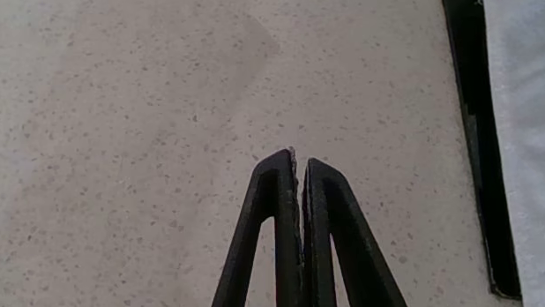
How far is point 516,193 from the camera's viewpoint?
0.345 metres

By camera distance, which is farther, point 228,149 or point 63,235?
point 228,149

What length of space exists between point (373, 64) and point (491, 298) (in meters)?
0.175

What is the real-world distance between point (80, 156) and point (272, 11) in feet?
0.591

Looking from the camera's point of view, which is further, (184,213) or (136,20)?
(136,20)

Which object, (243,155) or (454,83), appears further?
(454,83)

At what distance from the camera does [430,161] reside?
36.1 cm

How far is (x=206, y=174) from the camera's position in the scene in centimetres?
34.3

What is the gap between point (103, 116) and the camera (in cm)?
36.1

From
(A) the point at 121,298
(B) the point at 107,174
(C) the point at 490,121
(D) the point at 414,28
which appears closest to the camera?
(A) the point at 121,298

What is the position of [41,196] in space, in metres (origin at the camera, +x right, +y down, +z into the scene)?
(-0.135, 0.025, 0.324)

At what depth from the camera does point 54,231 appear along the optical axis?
0.312 metres

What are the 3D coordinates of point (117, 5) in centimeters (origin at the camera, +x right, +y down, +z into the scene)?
(-11.4, -10.7, 42.1)

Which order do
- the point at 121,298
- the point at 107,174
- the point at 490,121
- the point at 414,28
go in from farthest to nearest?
the point at 414,28
the point at 490,121
the point at 107,174
the point at 121,298

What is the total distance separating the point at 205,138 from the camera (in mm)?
357

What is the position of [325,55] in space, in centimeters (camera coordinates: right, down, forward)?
(3.6, -6.8, 40.8)

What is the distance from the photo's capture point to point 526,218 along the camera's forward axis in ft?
1.099

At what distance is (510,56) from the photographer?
0.408 m

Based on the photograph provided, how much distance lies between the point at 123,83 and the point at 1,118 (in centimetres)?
8.0

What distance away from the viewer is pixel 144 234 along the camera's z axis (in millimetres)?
316

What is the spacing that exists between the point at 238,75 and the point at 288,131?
2.23 inches

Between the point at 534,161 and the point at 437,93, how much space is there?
76mm

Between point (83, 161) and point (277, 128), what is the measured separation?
122mm
